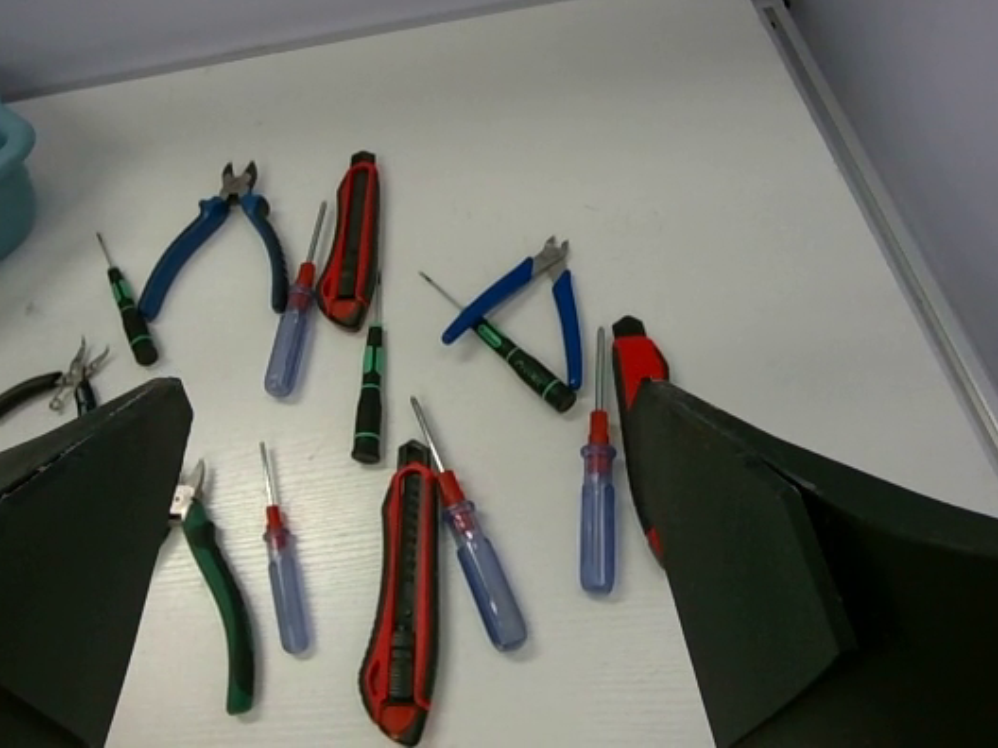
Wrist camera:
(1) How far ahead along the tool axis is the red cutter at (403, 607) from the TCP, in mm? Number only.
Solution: 50
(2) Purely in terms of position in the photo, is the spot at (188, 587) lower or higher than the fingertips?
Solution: lower
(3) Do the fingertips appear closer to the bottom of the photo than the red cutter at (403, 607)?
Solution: no
